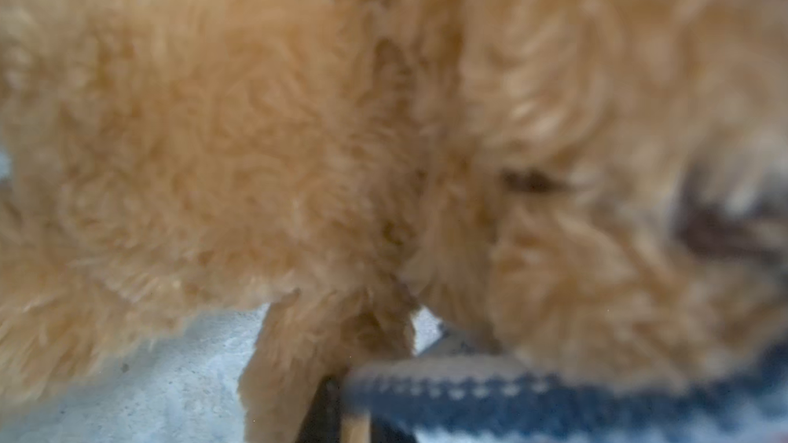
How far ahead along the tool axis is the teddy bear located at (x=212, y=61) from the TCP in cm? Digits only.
1.1
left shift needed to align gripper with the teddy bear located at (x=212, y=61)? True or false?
True
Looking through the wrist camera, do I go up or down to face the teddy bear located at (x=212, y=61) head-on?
up
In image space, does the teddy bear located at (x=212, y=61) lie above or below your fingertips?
Above
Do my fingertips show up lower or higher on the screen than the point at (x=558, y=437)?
Higher
